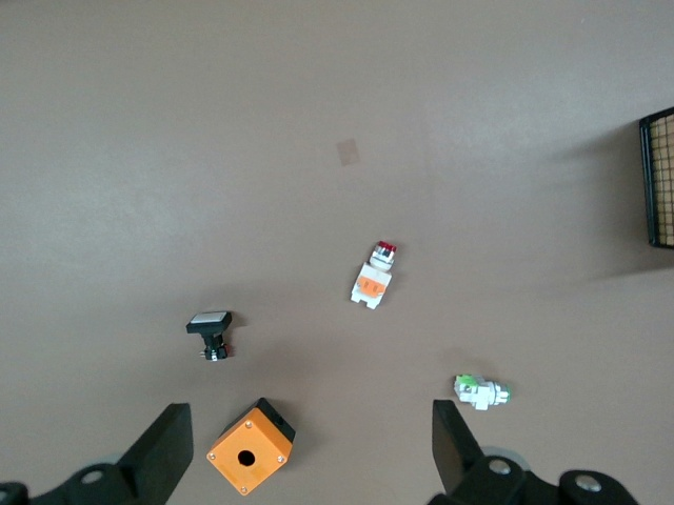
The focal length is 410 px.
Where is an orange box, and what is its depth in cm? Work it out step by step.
Pixel: (250, 446)
Endpoints: (231, 424), (275, 470)
Size in the image = sqrt((275 - 231)^2 + (470 - 424)^2) = 64 px
Actual size ≈ 7.8 cm
Depth = focal length * actual size / size in the image = 410 * 7.8 / 64 = 50.0 cm
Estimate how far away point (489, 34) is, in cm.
48.0
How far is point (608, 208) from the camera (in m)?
0.496
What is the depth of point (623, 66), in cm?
47.5
